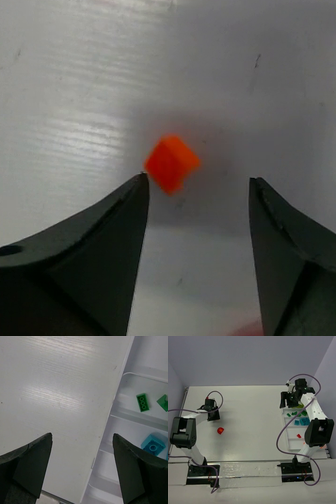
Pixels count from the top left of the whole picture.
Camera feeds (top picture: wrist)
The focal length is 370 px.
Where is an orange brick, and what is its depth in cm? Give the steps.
Pixel: (171, 163)
Edges: (154, 182), (187, 145)
Size in the image = sqrt((187 - 154)^2 + (182 - 145)^2) = 50 px
Physical size ≈ 2.2 cm
Depth = focal length * physical size / size in the image = 370 * 2.2 / 50 = 16.3 cm
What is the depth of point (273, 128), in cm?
15.3
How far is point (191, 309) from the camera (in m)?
0.179
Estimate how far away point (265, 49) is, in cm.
14.4
